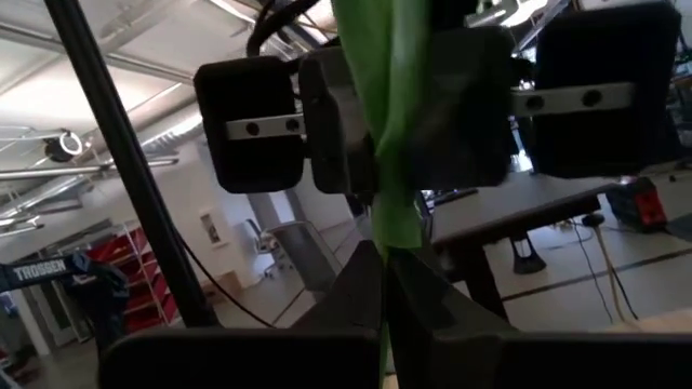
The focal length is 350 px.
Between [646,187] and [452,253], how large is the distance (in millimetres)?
2509

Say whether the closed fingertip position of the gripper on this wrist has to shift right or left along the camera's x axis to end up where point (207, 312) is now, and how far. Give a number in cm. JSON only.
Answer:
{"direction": "left", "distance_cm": 23.1}

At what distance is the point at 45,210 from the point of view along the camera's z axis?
4895 millimetres

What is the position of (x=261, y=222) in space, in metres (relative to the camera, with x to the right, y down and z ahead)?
(-1.391, 0.406, 5.523)

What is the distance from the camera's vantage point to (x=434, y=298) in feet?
0.227

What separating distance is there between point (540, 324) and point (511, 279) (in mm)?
675

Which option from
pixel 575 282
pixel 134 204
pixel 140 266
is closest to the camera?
pixel 134 204

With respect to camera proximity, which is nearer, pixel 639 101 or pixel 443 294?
pixel 443 294

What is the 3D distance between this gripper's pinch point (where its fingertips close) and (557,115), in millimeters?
100

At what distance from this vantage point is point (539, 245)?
307.7 cm

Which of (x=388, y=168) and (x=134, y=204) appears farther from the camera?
(x=134, y=204)

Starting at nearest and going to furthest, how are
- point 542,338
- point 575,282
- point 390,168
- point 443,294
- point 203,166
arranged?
point 542,338
point 443,294
point 390,168
point 575,282
point 203,166

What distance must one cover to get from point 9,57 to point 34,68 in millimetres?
240

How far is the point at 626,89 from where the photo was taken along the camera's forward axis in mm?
130

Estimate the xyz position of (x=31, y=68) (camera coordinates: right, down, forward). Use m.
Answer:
(-2.869, -1.153, 3.137)

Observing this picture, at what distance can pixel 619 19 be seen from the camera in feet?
0.413

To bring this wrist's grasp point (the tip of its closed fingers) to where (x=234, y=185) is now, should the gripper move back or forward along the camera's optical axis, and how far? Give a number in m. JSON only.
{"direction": "forward", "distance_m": 0.058}

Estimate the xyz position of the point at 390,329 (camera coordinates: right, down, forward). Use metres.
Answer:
(0.010, 0.034, 0.089)

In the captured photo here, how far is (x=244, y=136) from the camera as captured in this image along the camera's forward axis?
16.6 centimetres

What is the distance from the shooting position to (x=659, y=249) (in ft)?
7.611

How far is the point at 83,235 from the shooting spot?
4.949 meters

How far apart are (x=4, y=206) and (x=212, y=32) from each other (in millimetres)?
3834

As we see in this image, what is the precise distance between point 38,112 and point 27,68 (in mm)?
967

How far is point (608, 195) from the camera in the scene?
2891 millimetres

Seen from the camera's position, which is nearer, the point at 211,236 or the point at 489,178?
the point at 489,178

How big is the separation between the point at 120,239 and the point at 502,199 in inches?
200.93

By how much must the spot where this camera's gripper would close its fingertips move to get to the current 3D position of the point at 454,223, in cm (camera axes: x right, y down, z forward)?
(30.8, 6.3, 95.2)
